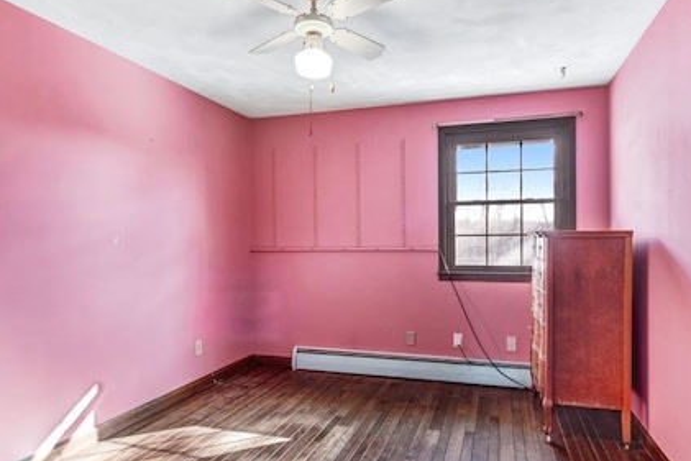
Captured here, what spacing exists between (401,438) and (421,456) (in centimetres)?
25

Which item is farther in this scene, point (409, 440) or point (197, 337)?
point (197, 337)

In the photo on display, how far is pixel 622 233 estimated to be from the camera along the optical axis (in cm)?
245

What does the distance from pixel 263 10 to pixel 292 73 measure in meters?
0.90

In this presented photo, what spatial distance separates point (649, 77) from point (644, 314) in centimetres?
139

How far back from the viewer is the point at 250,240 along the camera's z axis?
441 cm

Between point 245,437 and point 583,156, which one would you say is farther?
point 583,156

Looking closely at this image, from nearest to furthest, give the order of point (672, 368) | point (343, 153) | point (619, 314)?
1. point (672, 368)
2. point (619, 314)
3. point (343, 153)

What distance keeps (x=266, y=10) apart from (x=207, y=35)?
20.2 inches

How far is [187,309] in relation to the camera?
3.52m

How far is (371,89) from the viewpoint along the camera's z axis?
3540 millimetres

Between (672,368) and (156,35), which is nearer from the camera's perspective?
(672,368)

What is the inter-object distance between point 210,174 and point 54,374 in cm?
197

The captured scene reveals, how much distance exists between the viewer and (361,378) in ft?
12.5

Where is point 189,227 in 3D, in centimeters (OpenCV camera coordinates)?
(-128, -2, 359)

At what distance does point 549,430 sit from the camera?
2507mm

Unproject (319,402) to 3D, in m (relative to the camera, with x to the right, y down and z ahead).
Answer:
(-0.20, 1.34, 3.24)

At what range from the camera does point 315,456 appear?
7.84 feet

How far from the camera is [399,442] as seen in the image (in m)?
2.54

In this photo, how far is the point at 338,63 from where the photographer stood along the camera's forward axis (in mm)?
3027

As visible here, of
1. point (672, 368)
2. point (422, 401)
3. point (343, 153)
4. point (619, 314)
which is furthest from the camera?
point (343, 153)

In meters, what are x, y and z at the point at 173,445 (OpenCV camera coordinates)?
(-1.05, 1.32, 2.59)

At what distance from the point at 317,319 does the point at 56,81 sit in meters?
2.72
